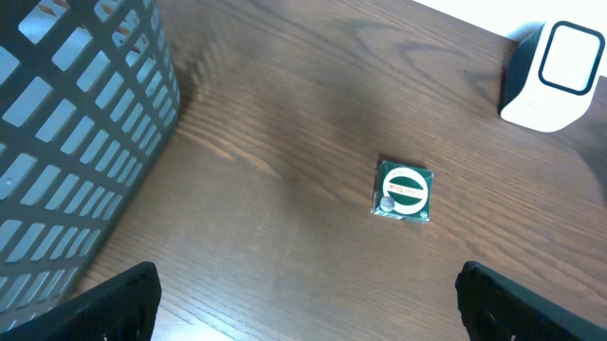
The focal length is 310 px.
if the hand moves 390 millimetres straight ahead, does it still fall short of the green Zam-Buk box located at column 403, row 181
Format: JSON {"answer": false}
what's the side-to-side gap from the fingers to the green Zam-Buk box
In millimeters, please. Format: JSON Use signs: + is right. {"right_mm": 117}
